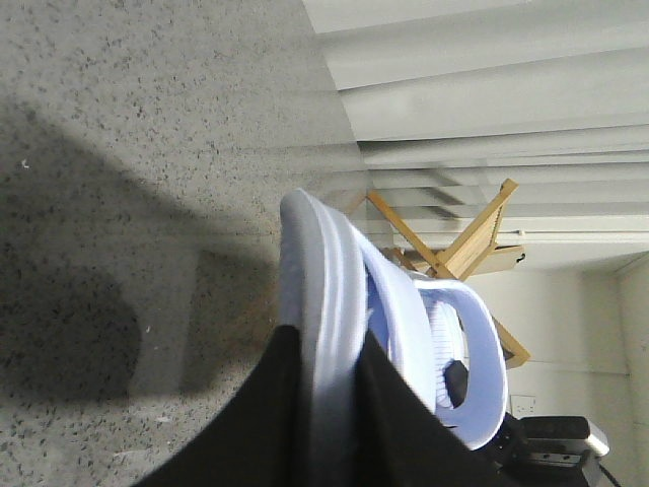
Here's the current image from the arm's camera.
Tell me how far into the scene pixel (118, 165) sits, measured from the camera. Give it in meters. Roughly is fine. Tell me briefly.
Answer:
Looking through the camera, pixel (118, 165) is about 0.23 meters away.
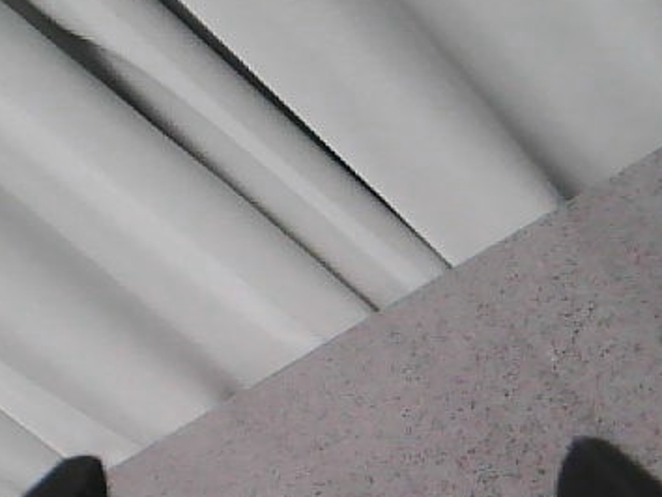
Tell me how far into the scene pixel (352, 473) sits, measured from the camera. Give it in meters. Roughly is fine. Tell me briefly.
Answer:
Looking through the camera, pixel (352, 473) is about 0.59 meters away.
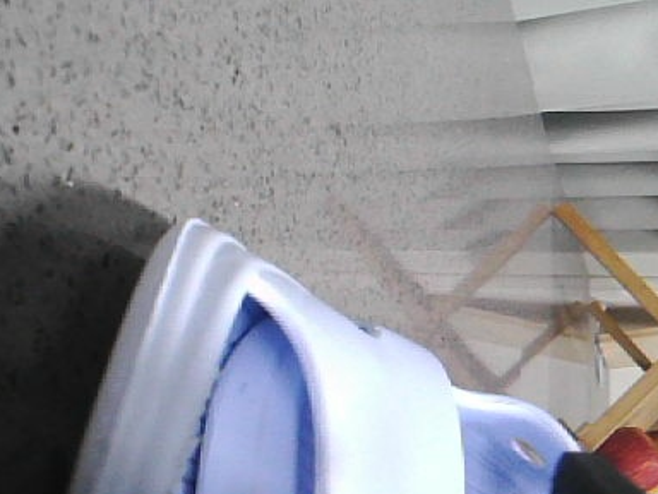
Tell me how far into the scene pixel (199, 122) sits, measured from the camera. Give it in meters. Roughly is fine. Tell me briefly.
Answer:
Looking through the camera, pixel (199, 122) is about 0.21 meters away.
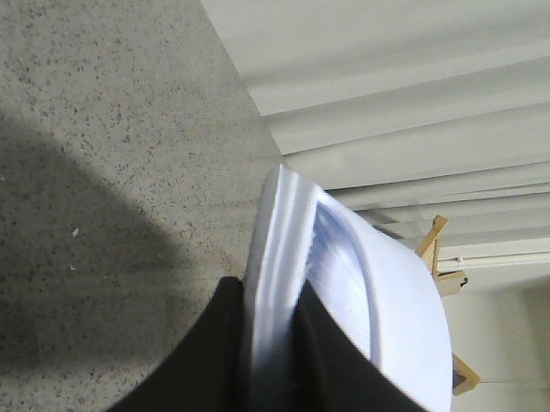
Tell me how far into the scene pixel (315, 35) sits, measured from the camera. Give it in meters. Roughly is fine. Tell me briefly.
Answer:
Looking through the camera, pixel (315, 35) is about 0.56 meters away.
